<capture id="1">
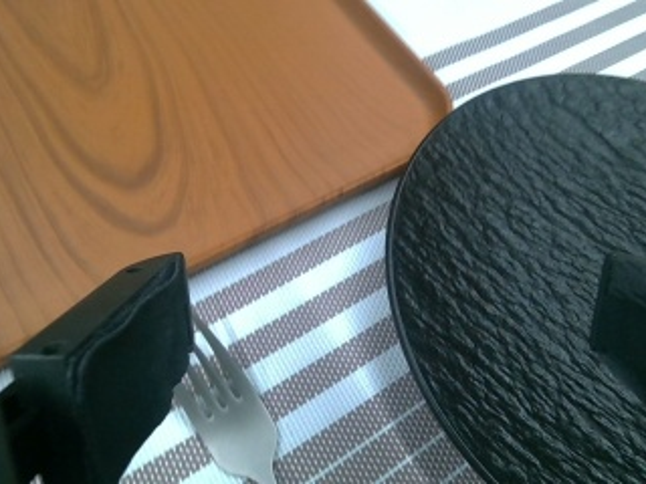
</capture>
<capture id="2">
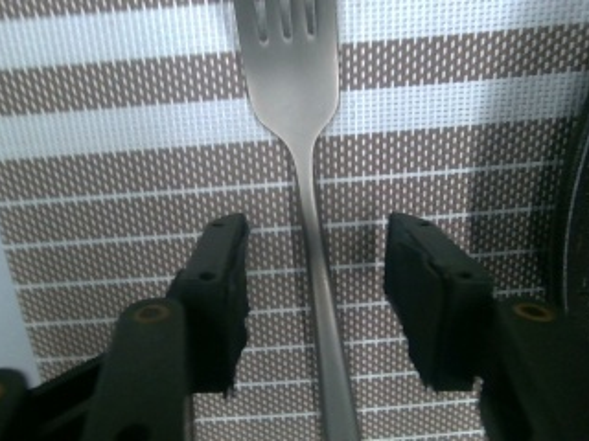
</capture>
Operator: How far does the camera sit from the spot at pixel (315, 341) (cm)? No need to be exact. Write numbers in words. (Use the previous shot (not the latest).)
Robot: Seventeen centimetres.
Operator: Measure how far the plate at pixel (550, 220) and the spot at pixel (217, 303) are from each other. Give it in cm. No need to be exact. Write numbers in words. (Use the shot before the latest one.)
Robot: Fifteen centimetres.
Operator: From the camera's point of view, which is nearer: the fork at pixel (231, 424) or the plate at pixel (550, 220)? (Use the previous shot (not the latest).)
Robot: The fork.
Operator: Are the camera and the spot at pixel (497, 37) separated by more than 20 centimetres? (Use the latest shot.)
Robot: No.
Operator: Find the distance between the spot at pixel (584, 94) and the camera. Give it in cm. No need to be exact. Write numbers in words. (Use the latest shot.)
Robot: Eleven centimetres.
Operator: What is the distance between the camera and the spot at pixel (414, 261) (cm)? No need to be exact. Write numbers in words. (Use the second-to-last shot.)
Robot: Seventeen centimetres.
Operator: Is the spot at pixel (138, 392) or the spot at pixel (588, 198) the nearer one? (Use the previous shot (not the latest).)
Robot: The spot at pixel (138, 392).
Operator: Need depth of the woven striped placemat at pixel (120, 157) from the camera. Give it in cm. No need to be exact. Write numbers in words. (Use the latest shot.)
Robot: Eleven centimetres.
